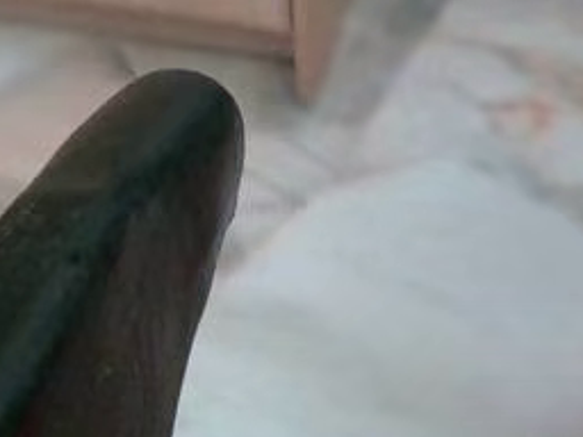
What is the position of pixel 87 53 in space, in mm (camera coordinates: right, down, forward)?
(-201, -166, 945)

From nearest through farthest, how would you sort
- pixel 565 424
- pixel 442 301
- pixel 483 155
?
pixel 565 424 → pixel 442 301 → pixel 483 155

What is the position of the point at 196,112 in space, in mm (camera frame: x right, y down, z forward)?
(-9, -11, 94)

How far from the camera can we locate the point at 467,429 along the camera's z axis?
69.0cm

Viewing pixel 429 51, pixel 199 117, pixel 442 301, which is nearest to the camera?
pixel 199 117

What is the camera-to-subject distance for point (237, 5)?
0.81 metres

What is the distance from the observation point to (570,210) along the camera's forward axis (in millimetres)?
810

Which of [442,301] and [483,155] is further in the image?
[483,155]

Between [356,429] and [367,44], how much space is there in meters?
0.42

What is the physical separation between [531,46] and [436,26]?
106 millimetres

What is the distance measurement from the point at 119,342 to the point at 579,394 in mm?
680

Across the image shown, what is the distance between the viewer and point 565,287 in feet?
2.50

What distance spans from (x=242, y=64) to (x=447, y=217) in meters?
0.27

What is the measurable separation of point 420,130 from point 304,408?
300mm

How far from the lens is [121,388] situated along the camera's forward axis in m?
0.07

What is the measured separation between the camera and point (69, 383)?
0.07 metres

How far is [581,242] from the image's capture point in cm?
78.9

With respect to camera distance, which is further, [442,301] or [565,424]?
[442,301]

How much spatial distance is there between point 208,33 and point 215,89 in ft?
2.58

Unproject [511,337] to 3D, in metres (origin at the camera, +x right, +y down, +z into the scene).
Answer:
(0.174, 0.096, 0.735)

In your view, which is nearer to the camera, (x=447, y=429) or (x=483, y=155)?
(x=447, y=429)

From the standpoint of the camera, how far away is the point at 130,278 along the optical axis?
0.07m

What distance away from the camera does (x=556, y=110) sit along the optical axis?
88.5 centimetres
